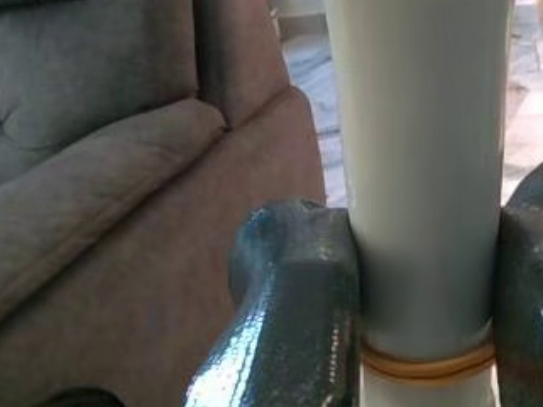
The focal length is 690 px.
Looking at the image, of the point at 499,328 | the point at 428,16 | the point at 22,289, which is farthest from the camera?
the point at 22,289

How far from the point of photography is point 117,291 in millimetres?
892

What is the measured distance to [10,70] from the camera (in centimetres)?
108.4

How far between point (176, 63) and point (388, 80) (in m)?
0.947

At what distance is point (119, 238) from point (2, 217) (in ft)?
0.437

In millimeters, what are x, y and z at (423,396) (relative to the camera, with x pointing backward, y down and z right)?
(-98, 28, 22)

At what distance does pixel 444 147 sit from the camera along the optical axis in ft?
0.252

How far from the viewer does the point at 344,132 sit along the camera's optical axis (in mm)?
84

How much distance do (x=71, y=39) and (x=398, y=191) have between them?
3.237ft

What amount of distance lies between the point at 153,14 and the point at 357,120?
3.041 feet

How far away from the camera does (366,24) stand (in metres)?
0.072

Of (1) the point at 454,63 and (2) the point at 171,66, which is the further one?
(2) the point at 171,66

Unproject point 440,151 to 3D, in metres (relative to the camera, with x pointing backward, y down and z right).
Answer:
(-0.077, -0.006, 0.019)

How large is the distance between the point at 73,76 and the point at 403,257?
38.58 inches

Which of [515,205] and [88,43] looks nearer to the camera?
[515,205]

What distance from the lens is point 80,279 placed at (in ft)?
2.840

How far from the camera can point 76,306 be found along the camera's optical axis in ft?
2.827

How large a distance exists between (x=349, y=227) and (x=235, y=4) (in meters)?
1.007

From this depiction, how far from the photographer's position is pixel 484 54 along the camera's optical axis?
7.2 cm

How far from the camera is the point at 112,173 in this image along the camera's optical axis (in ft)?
2.945

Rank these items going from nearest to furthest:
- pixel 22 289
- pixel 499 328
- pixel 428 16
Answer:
pixel 428 16
pixel 499 328
pixel 22 289

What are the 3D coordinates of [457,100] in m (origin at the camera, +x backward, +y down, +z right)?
(-0.074, -0.011, 0.021)
